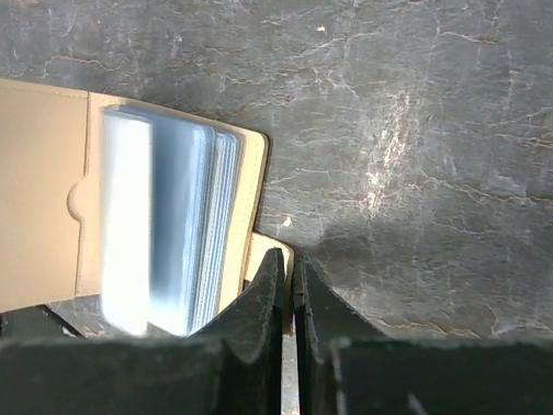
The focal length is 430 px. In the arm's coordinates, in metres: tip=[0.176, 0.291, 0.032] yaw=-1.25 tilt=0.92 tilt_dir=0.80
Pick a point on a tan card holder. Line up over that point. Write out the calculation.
Tan card holder: pixel (23, 142)
Where the gripper would land: (318, 250)
Offset right in the picture ≈ -0.111 m
Offset up in the picture ≈ 0.044 m
Picture right, in the arm's axes = (cos(yaw), sin(yaw)) = (cos(-1.25), sin(-1.25)) = (0.315, -0.949)
Picture up, in the arm's axes = (-sin(yaw), cos(yaw)) = (0.949, 0.315)
Move = offset right × picture right + offset up × picture up = -0.111 × (0.315, -0.949) + 0.044 × (0.949, 0.315) = (0.007, 0.119) m
Target = tip + move = (0.176, 0.291) + (0.007, 0.119) = (0.183, 0.410) m
Length of the move = √(0.007² + 0.119²) = 0.119 m
Already lined up (within 0.02 m)? 0.119 ≥ 0.02, so no
